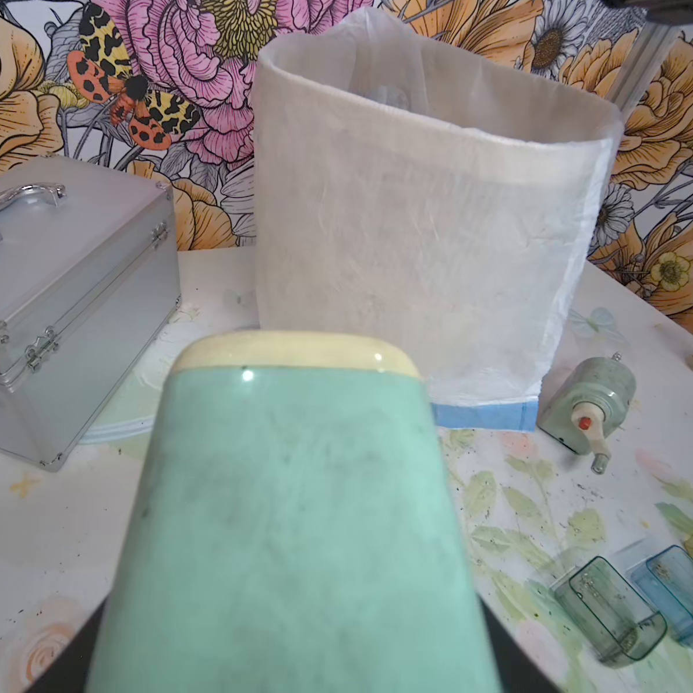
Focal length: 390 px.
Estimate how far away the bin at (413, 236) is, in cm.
27.1
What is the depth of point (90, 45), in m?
0.44
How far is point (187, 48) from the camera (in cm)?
47.6
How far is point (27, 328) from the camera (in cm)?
28.6
